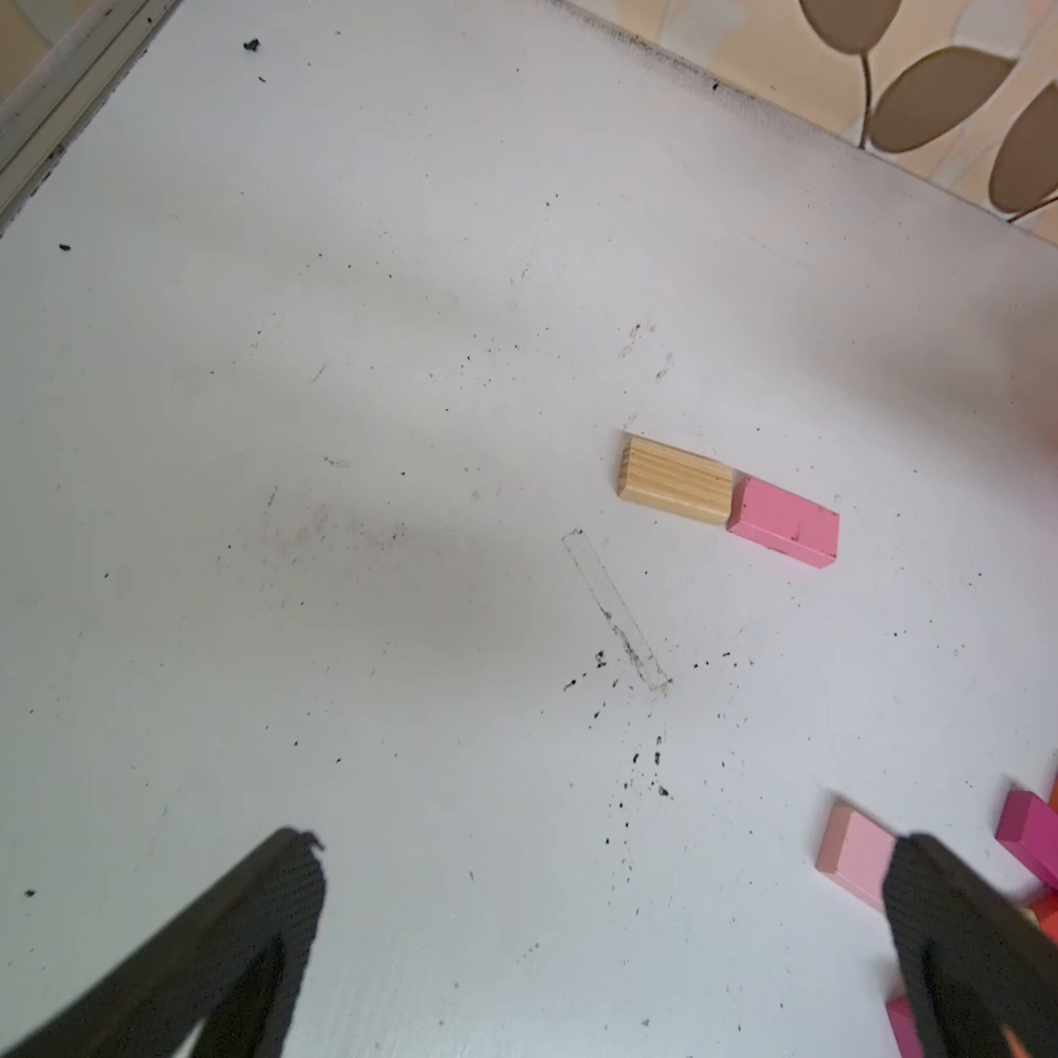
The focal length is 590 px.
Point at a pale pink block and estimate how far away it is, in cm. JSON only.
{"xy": [853, 857], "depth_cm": 27.1}
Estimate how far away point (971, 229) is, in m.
0.497
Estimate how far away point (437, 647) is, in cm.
26.3
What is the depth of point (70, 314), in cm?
26.8
